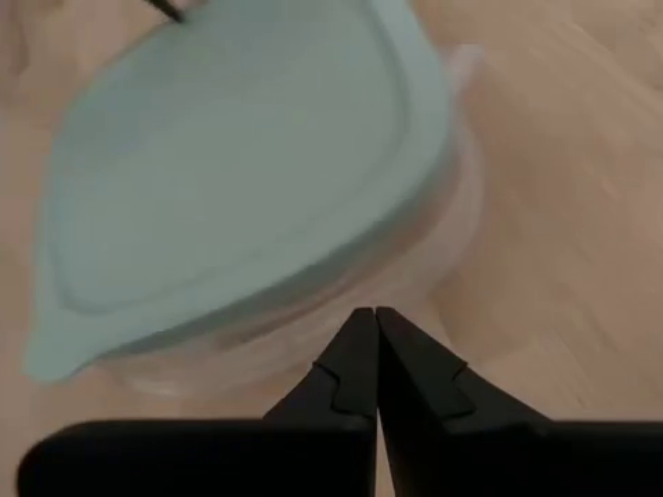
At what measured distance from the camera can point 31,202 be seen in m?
0.315

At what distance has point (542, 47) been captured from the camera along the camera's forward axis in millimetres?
225

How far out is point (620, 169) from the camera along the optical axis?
194 mm

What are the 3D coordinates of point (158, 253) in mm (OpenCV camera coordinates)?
(-67, 2, 173)

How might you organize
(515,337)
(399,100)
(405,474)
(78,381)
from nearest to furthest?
(405,474) → (399,100) → (515,337) → (78,381)

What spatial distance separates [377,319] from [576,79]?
18.7cm

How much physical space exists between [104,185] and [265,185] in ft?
0.263

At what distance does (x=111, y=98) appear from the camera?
21.4 centimetres

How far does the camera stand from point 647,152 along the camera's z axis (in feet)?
0.631

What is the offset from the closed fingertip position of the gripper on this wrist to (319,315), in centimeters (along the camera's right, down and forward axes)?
(-1.7, 1.3, 10.4)

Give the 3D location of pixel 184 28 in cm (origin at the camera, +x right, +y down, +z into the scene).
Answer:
(-7.0, -10.5, 21.3)

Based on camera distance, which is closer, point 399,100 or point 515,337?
point 399,100

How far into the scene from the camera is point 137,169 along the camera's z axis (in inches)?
7.57

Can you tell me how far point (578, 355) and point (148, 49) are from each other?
0.237 m

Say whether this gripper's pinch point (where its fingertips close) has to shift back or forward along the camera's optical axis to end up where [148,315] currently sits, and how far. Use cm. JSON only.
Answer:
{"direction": "forward", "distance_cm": 5.2}

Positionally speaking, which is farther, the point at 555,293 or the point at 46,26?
the point at 46,26

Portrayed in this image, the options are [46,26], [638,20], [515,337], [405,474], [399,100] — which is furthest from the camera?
[46,26]

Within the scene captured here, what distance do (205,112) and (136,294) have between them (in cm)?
8.1

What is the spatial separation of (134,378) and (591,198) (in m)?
0.242

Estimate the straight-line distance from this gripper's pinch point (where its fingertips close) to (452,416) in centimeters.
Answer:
5.1

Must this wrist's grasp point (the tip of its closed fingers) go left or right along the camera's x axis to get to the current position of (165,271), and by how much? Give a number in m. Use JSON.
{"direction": "left", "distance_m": 0.074}

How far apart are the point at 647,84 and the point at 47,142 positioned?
378 millimetres

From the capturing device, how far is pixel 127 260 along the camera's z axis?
17.6 centimetres

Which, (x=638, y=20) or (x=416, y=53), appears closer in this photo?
(x=416, y=53)

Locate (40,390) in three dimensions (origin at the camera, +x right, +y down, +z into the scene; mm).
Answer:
(-169, 82, 257)

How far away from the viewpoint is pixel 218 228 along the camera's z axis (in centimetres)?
16.7

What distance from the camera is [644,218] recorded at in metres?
0.184
